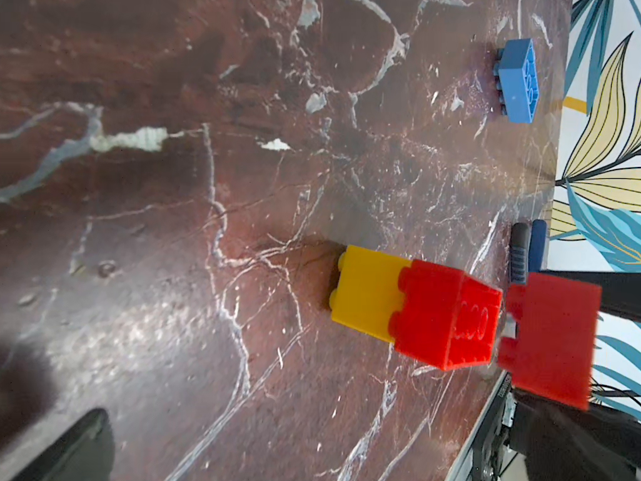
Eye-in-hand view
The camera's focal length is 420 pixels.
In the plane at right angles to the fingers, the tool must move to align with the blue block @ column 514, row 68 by 155 mm right and 15 mm up.
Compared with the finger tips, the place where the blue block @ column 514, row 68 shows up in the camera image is higher.
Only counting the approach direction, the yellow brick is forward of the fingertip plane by 75 mm.
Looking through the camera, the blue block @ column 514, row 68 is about 336 mm away.
